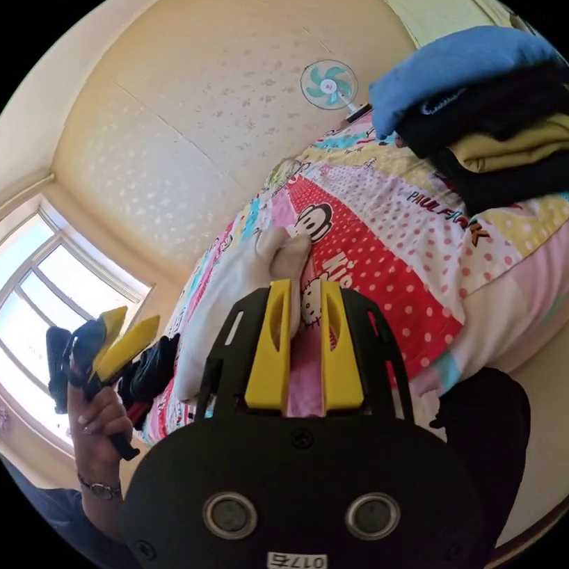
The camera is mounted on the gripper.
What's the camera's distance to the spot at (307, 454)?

Approx. 3.9 cm

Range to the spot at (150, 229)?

Approx. 155.3 cm

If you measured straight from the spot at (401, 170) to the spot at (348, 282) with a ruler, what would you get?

Approx. 24.4 cm

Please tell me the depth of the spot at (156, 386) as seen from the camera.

Approx. 54.6 cm

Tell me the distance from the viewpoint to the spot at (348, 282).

Approx. 21.4 cm

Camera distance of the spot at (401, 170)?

Approx. 26.9 cm

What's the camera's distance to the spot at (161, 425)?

Approx. 39.4 cm

